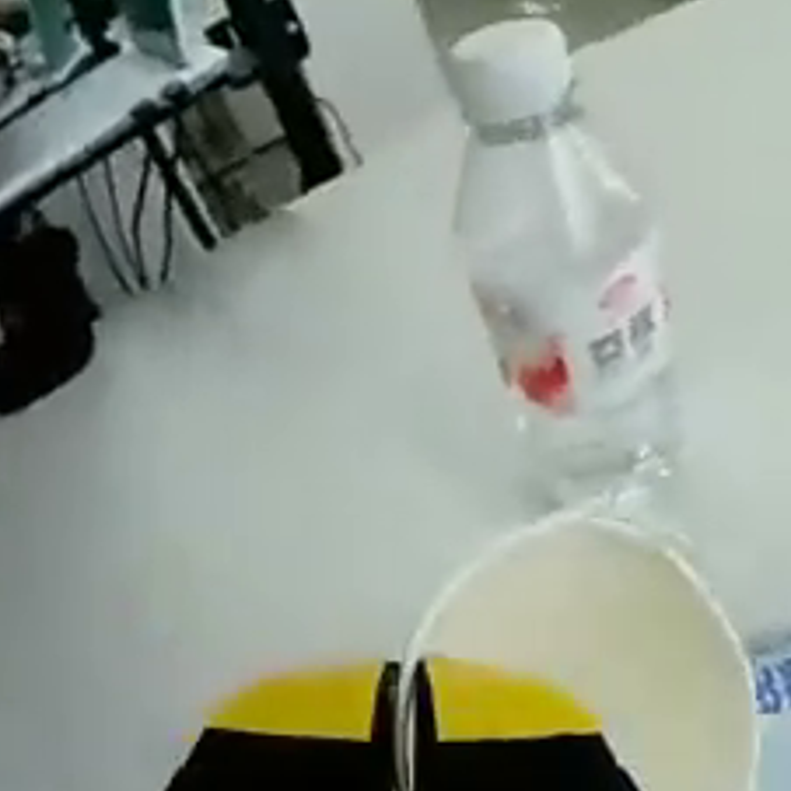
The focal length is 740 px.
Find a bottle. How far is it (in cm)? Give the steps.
Position in the image: (561, 302)
Edges: (471, 285), (652, 219)
Size in the image = √((652 − 471)² + (285 − 219)²) = 193 px
Physical size ≈ 5.6 cm
Distance from the camera = focal length × physical size ÷ size in the image = 740 × 5.6 ÷ 193 = 21.5 cm
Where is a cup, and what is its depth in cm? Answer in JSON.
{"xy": [579, 663], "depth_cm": 11.9}
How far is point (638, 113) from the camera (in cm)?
52.8
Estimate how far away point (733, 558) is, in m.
0.233
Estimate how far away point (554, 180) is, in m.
0.193
